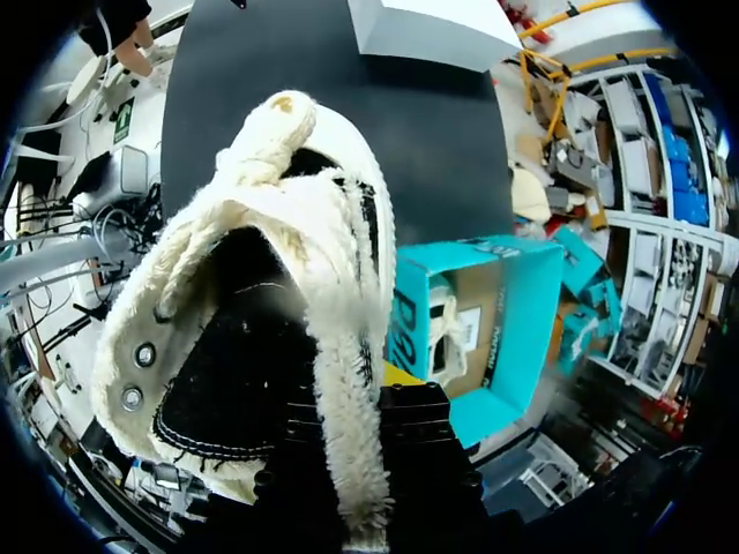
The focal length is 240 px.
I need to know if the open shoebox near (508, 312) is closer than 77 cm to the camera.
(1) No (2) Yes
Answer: 2
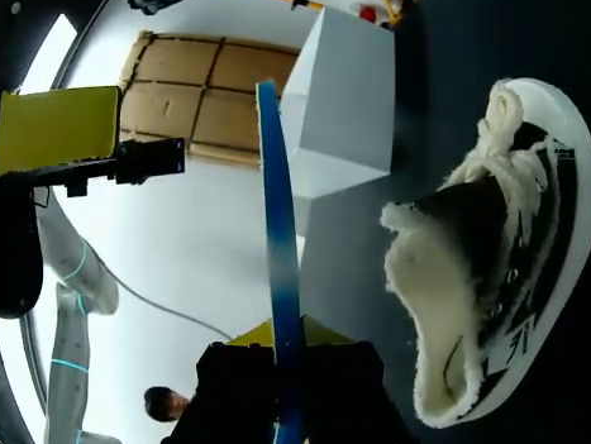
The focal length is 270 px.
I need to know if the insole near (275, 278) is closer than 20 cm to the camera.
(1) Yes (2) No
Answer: 1
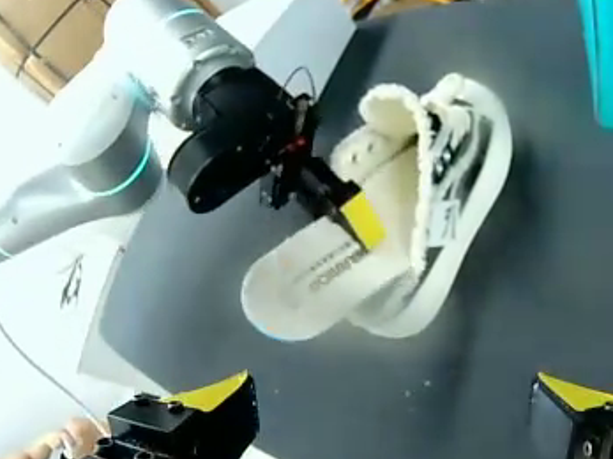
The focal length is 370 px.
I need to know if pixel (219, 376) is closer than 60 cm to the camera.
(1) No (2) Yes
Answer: 2
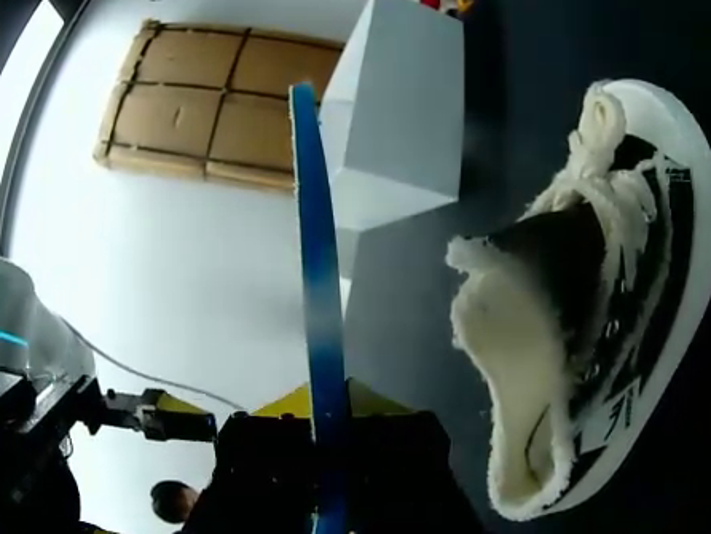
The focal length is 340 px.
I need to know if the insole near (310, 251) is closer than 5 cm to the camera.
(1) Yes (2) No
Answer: 2
